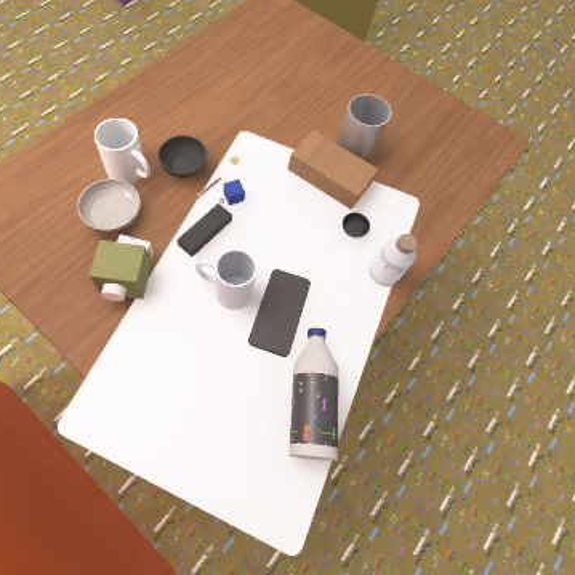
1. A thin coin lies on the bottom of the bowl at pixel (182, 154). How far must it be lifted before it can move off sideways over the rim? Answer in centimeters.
About 3.3 cm.
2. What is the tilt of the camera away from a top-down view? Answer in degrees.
About 25 degrees.
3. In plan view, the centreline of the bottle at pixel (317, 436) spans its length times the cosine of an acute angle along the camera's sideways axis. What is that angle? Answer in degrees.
About 87 degrees.
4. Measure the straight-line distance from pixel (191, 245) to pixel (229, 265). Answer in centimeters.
About 8.8 cm.
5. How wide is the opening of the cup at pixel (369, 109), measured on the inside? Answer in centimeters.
About 7.6 cm.
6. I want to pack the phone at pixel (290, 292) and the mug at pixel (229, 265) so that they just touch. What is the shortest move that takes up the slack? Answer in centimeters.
About 1.8 cm.
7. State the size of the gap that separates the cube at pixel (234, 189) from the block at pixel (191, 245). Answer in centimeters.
About 2.1 cm.
